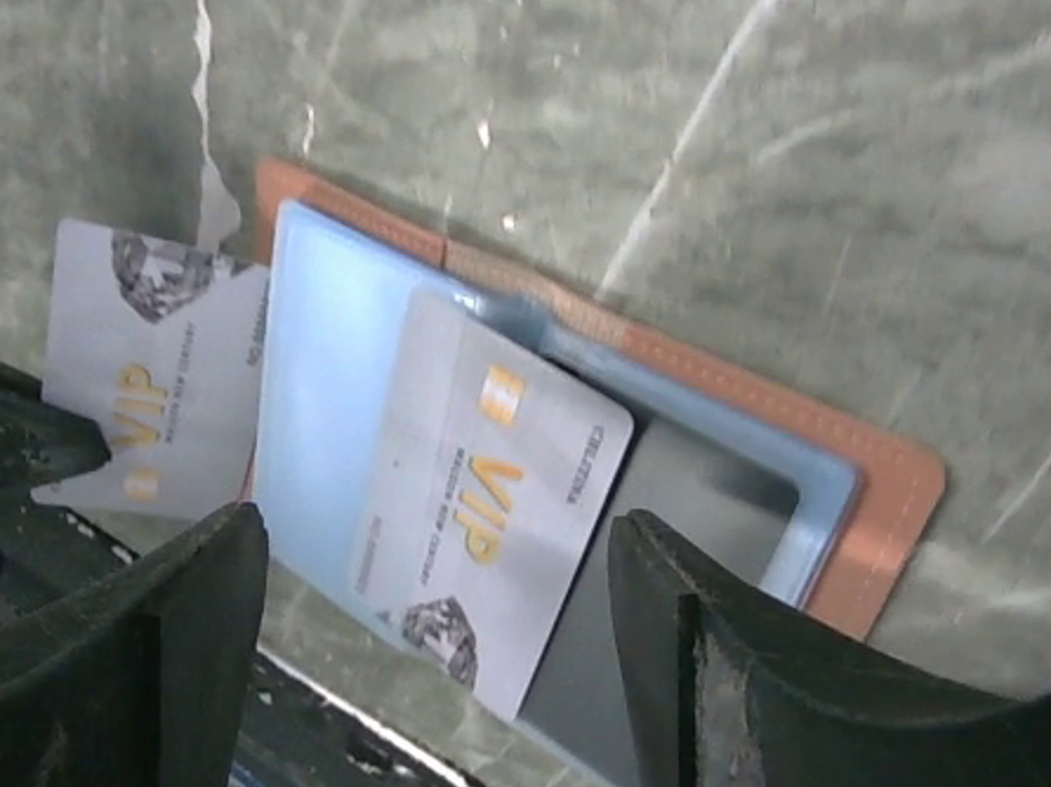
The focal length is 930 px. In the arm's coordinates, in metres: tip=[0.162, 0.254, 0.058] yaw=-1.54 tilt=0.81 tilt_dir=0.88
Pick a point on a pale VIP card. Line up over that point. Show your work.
Pale VIP card: pixel (498, 455)
Where the gripper would land: (573, 446)
Error right in the image: about -0.016 m
Error up in the image: about -0.007 m
Image right, in the arm's axes = (cos(yaw), sin(yaw)) = (cos(-1.54), sin(-1.54)) = (0.031, -1.000)
Image up, in the arm's axes = (-sin(yaw), cos(yaw)) = (1.000, 0.031)
Move = error right * image right + error up * image up = -0.016 * (0.031, -1.000) + (-0.007) * (1.000, 0.031) = (-0.007, 0.016) m
Target = tip + move = (0.162, 0.254) + (-0.007, 0.016) = (0.155, 0.270) m
Length of the move = sqrt((-0.007)^2 + 0.016^2) = 0.017 m
Lined up already (within 0.02 m)? 0.017 < 0.02, so yes
